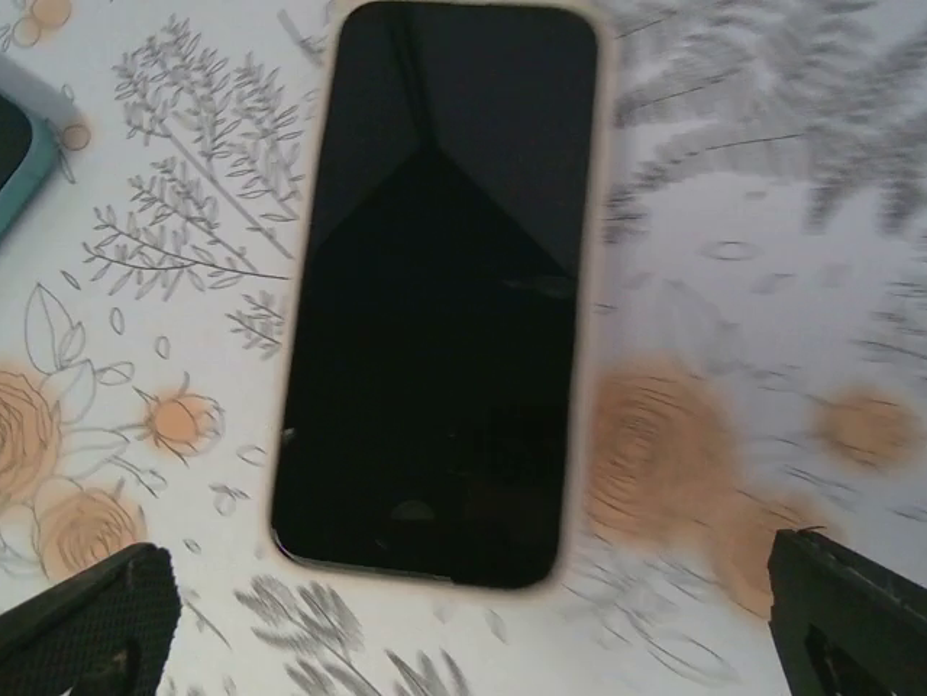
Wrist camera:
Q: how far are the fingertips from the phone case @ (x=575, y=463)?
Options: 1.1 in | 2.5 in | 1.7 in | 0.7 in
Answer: 2.5 in
